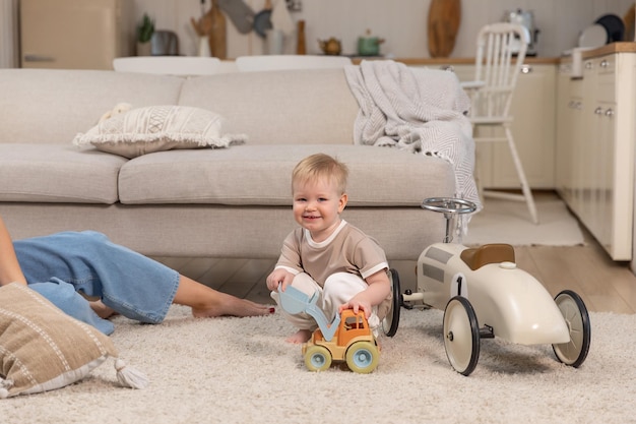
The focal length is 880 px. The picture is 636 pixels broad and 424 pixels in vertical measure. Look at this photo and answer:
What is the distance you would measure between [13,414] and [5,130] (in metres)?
2.07

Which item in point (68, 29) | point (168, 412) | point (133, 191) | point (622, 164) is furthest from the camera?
point (68, 29)

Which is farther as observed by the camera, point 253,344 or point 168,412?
point 253,344

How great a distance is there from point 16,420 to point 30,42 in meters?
5.18

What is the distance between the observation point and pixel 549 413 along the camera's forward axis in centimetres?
169

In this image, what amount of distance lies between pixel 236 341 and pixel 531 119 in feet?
13.4

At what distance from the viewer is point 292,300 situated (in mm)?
2037

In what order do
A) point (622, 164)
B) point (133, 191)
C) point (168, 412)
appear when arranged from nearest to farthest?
point (168, 412), point (133, 191), point (622, 164)

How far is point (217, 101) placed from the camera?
3480 millimetres

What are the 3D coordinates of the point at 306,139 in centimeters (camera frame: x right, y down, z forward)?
(-4, -28, 340)

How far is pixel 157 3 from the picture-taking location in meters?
6.82

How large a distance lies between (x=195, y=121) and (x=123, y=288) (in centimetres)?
93

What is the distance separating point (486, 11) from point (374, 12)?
32.6 inches

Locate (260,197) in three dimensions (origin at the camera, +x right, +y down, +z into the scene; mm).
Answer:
(-175, -43, 2695)

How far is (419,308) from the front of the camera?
260 cm

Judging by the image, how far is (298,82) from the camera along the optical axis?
352 centimetres

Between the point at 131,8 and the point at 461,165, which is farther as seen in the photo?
the point at 131,8

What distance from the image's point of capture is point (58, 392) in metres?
1.78

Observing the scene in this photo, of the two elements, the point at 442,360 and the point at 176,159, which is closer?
the point at 442,360

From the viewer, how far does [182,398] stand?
1763mm

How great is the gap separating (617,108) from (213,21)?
4106 millimetres

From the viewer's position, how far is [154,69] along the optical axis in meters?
4.51

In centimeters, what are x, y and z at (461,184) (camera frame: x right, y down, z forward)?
(46, -9, 282)
